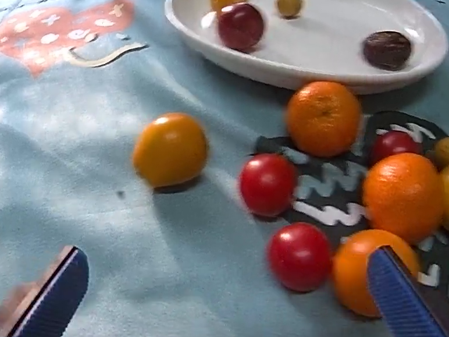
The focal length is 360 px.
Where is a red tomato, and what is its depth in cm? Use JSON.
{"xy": [299, 249], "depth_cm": 14.6}
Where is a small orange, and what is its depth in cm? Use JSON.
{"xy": [324, 113], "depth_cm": 19.3}
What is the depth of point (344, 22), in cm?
33.5
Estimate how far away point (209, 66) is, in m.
0.280
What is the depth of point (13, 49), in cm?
29.1
